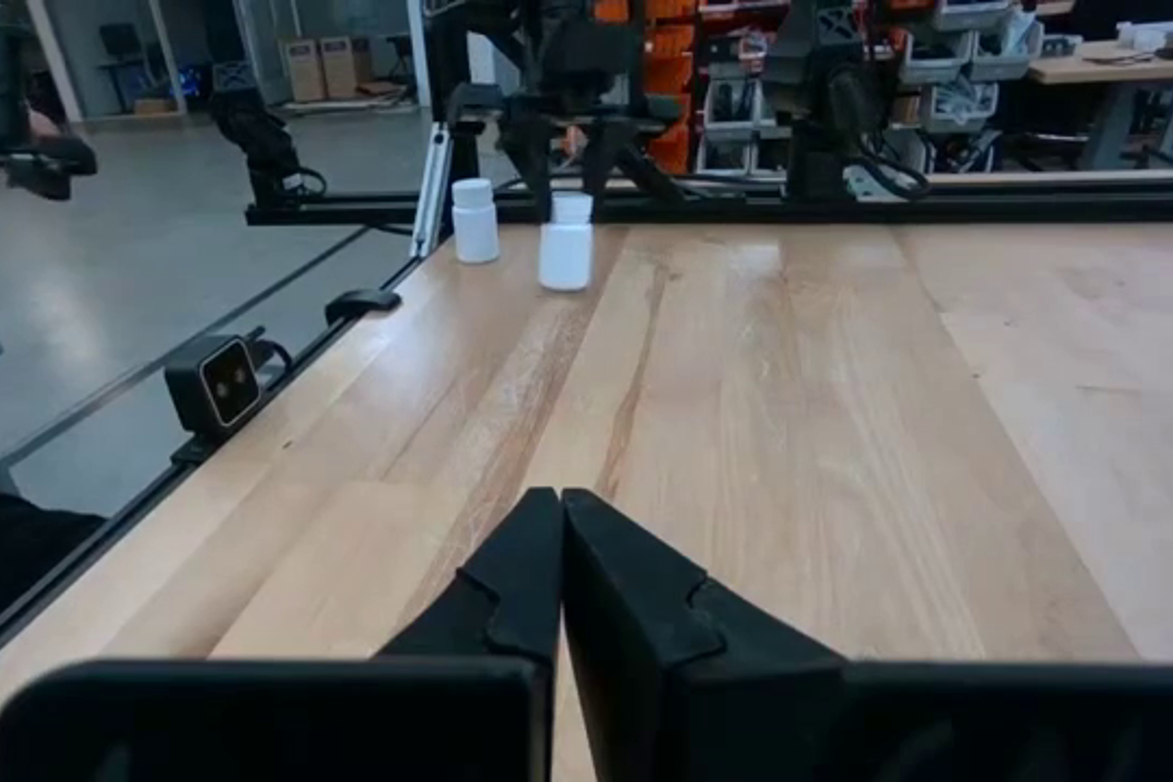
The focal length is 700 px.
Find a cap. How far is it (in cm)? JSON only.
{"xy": [470, 187], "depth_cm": 63.3}
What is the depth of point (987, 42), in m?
1.794
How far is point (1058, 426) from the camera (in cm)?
35.8
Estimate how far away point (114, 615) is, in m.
0.302
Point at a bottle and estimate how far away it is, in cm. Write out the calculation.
Location: (565, 235)
Edge pixels: (565, 192), (565, 289)
Span in the image = 289 − 192 = 97 px
Physical span ≈ 7.8 cm
Distance from the camera = focal length × physical span / span in the image = 700 × 7.8 / 97 = 56.3 cm
